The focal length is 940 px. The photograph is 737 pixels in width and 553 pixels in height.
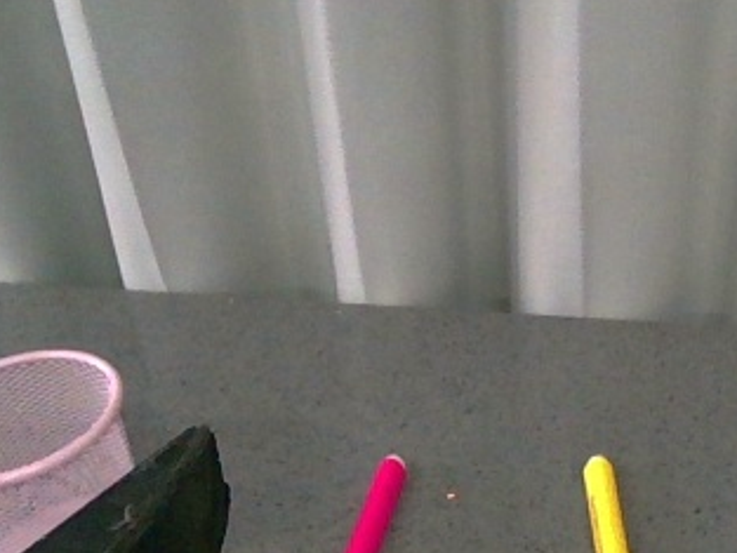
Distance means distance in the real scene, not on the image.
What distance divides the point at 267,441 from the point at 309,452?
0.098 feet

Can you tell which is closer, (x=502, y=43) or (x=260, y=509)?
(x=260, y=509)

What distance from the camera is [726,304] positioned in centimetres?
65.2

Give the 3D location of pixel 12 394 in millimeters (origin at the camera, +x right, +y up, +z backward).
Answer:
(-168, -56, -482)

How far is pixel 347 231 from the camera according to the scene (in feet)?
2.146

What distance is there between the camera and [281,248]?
74.3 cm

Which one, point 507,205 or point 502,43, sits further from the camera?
point 507,205

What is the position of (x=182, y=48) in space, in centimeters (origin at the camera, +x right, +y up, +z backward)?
(-12.0, 15.0, -63.7)

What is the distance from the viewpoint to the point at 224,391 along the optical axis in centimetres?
61.3

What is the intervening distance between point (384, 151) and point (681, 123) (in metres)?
0.194

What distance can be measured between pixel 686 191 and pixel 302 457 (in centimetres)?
30.0

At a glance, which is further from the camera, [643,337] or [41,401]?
[643,337]

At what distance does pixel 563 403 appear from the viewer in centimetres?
56.5

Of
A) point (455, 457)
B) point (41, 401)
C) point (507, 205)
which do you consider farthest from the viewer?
point (507, 205)

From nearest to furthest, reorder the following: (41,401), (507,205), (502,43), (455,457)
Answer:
1. (41,401)
2. (455,457)
3. (502,43)
4. (507,205)

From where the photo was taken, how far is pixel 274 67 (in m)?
0.658

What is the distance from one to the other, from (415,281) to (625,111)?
202 mm

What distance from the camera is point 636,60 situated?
1.798 ft

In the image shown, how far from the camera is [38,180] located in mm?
749

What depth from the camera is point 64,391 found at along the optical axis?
479 millimetres

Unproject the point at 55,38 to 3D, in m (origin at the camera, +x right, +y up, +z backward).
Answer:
(-0.211, 0.163, -0.675)

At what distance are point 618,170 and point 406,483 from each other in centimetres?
23.8

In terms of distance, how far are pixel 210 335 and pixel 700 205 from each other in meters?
0.349
